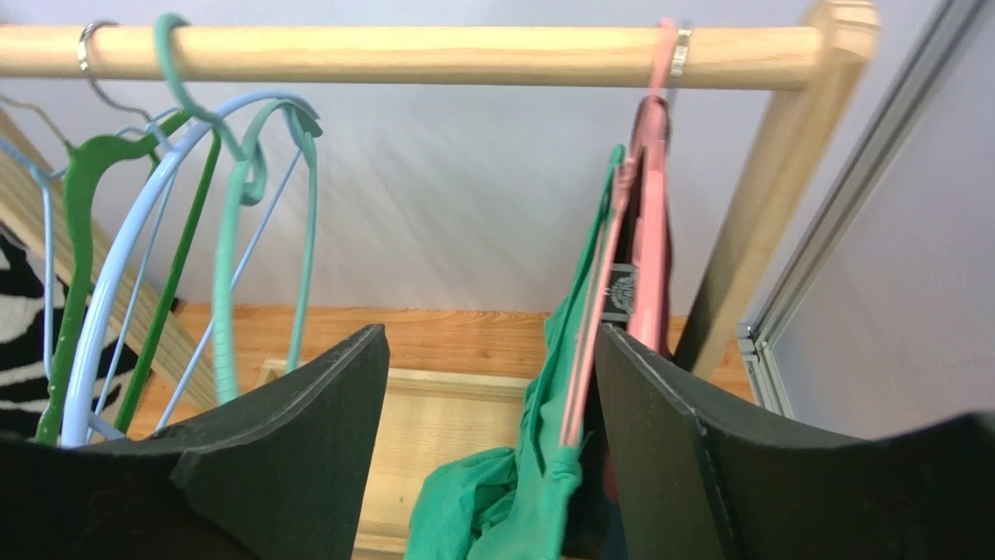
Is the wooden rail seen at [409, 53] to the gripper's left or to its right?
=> Left
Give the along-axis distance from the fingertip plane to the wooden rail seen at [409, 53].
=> About 16.7 centimeters
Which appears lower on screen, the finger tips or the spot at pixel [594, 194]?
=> The finger tips
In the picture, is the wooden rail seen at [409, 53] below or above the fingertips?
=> Above
